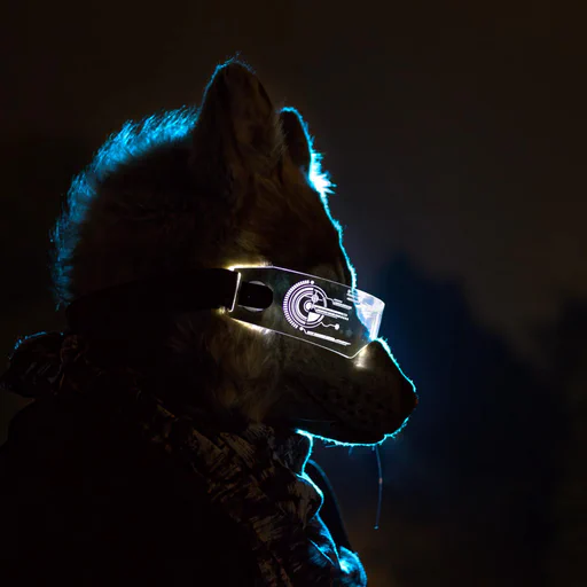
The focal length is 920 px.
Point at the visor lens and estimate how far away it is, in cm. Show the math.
Location: (313, 310)
Edge pixels: (234, 269), (378, 329)
Size in the image = √((378 - 234)² + (329 - 269)²) = 156 px
Actual size ≈ 14.3 cm
Depth = focal length · actual size / size in the image = 920 · 14.3 / 156 = 84.3 cm
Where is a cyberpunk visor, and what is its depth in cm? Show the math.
Location: (241, 303)
Edge pixels: (71, 303), (381, 312)
Size in the image = √((381 - 71)² + (312 - 303)²) = 310 px
Actual size ≈ 27.8 cm
Depth = focal length · actual size / size in the image = 920 · 27.8 / 310 = 82.5 cm
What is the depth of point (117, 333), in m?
0.818
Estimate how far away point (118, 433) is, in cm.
78.5
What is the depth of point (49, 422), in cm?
78.9
